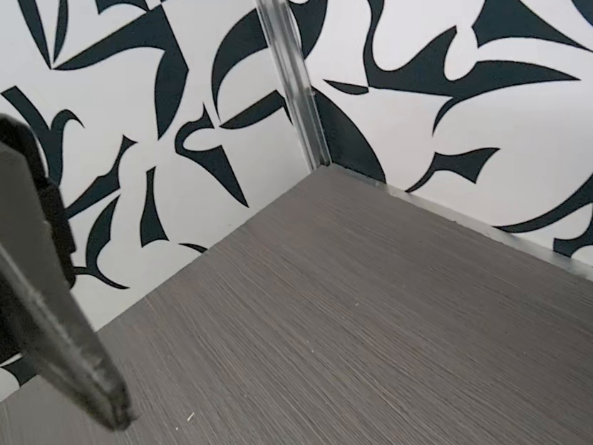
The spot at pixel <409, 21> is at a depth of 55.9 centimetres.
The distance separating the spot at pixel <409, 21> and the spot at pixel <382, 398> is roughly 37.9 centimetres.
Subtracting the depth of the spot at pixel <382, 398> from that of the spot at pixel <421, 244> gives 14.7 centimetres.
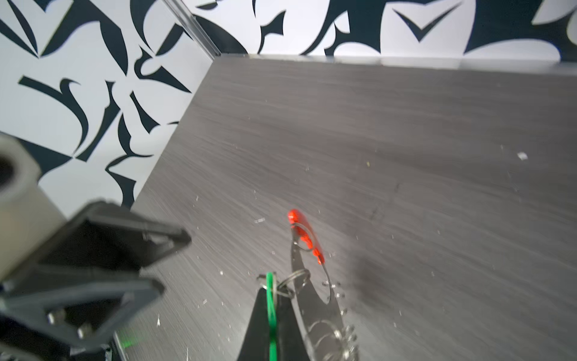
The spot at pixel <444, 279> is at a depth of 23.2 centimetres.
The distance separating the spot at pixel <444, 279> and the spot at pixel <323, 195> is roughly 17.6 centimetres.
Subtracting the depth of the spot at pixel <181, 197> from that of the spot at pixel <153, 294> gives -37.9 centimetres.
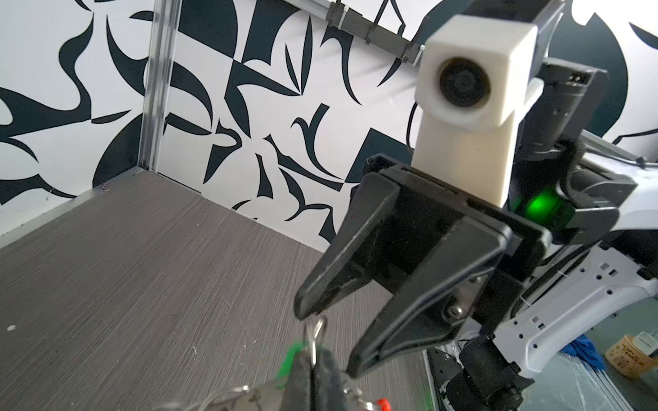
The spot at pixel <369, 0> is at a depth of 54.8 centimetres.
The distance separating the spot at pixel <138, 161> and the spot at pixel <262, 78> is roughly 37.3 centimetres.
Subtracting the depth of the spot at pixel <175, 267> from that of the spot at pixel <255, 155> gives 20.5 centimetres.
